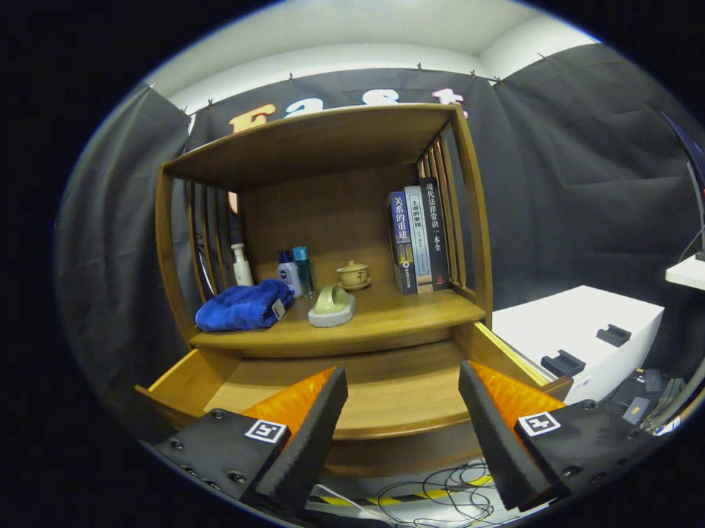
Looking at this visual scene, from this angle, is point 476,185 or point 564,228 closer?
point 476,185

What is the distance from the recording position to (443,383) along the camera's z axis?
0.321 meters

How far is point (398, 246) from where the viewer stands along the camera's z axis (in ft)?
1.603

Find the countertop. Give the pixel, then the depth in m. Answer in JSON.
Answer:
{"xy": [409, 315], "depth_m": 0.368}

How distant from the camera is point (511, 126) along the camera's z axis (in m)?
0.862

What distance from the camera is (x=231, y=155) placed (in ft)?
1.249

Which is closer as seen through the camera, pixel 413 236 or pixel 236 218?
pixel 413 236

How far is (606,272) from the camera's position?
23.51 inches

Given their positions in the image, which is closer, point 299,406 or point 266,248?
point 299,406

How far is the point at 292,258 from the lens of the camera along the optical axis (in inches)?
25.21

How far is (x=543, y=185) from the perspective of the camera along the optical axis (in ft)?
2.729

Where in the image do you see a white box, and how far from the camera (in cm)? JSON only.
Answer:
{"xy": [585, 330], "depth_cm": 32.4}

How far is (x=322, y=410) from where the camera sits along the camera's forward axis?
0.298 feet

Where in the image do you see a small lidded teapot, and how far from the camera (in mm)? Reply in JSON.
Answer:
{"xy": [353, 275], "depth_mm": 598}

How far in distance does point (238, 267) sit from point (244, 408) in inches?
15.84

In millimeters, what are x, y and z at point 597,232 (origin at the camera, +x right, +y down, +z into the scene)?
(1060, -186, 636)

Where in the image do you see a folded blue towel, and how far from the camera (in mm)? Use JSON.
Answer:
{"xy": [244, 306], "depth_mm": 398}

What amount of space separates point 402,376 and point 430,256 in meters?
0.281

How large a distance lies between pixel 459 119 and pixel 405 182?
370 mm

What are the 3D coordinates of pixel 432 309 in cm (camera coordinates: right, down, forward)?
(13.1, 8.7, 37.5)

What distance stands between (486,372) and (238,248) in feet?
2.065

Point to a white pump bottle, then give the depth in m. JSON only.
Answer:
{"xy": [241, 265], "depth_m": 0.597}
